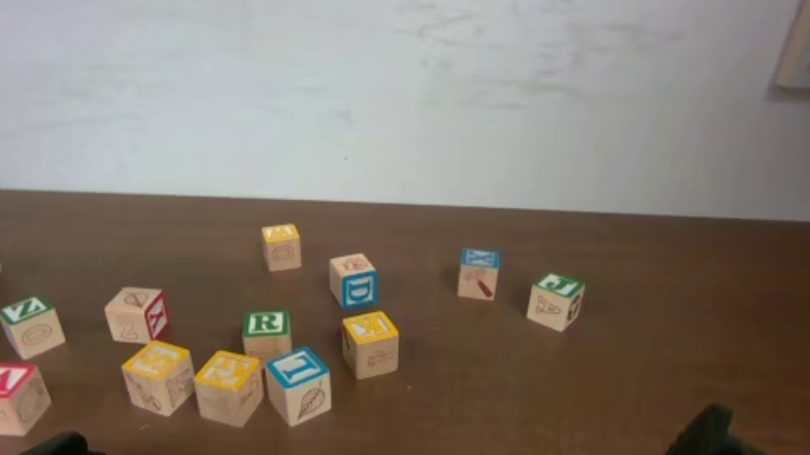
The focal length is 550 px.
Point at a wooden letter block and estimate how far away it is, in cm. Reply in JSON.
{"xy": [157, 371], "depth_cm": 33.1}
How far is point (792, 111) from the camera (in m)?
0.559
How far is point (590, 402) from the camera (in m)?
0.358
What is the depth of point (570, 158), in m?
0.606
